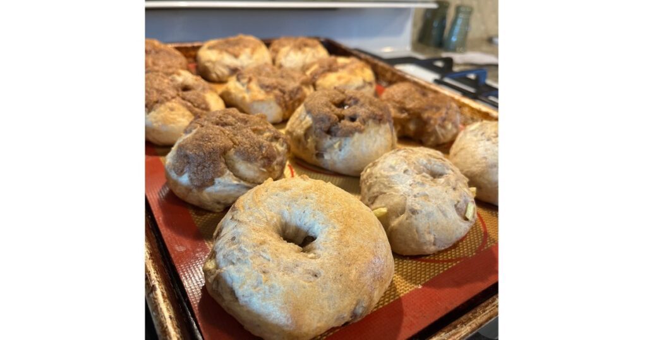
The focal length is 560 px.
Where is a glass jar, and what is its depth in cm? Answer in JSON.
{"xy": [458, 30], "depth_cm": 100.1}
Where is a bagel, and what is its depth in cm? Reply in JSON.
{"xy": [224, 158], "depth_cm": 43.0}
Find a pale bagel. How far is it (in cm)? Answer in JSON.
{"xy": [418, 200], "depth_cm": 40.1}
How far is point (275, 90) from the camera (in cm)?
55.7
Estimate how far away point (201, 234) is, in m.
0.412
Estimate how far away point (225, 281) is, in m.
0.332
